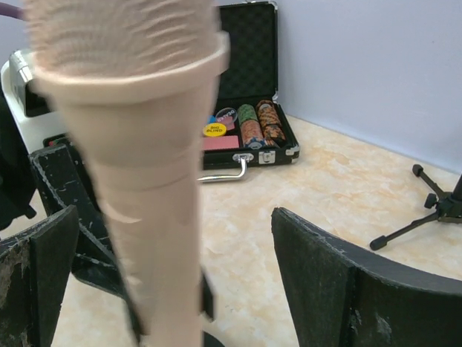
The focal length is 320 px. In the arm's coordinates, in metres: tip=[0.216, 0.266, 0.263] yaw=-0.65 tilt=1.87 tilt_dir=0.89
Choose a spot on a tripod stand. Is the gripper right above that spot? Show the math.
Tripod stand: at (455, 209)
Where the gripper would land: below the picture
Error right in the picture: about 0.340 m
Error up in the picture: about 0.205 m
Picture right, in the arm's axes = (cos(yaw), sin(yaw)) = (cos(-0.65), sin(-0.65)) = (0.796, -0.605)
Picture up, in the arm's axes = (-sin(yaw), cos(yaw)) = (0.605, 0.796)
Move = error right * picture right + error up * picture up = 0.340 * (0.796, -0.605) + 0.205 * (0.605, 0.796) = (0.395, -0.043) m
Target = tip + move = (0.216, 0.266) + (0.395, -0.043) = (0.611, 0.223) m
Distance to move = sqrt(0.395^2 + (-0.043)^2) = 0.397 m
Lined up (within 0.02 m)? 0.397 >= 0.02, so no
